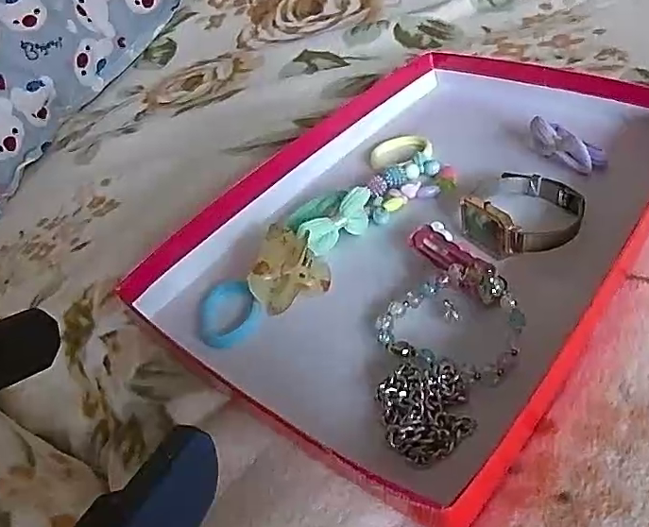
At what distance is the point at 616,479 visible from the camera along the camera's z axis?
166 mm

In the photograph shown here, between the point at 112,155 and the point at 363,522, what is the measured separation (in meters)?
0.48

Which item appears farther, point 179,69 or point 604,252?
point 179,69

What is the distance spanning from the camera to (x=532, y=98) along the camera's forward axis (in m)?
0.37

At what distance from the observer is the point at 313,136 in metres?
0.37

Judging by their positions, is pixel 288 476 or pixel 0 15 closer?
pixel 288 476

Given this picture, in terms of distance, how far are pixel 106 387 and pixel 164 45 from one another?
0.57 m

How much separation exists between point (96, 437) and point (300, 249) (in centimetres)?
16.1

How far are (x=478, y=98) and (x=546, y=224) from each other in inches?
6.08

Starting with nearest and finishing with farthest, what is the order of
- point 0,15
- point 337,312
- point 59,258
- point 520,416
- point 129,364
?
point 520,416, point 337,312, point 129,364, point 59,258, point 0,15

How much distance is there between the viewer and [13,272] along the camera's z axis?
18.55 inches

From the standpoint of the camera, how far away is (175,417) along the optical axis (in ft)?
0.89

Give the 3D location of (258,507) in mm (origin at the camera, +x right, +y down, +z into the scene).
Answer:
(-29, 94, 213)

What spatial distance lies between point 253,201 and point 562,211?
18.0 centimetres

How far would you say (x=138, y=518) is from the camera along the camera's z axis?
3.22 inches

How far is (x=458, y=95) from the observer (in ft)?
1.34

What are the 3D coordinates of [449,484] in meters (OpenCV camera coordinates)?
(0.042, 0.079, 0.194)

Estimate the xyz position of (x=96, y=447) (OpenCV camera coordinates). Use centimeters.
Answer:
(-13.3, 10.1, 30.0)

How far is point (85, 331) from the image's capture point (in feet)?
1.11

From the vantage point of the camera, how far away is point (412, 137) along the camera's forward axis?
0.37 metres

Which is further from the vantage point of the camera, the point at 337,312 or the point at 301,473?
the point at 337,312

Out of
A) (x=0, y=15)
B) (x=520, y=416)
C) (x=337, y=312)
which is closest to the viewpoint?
(x=520, y=416)
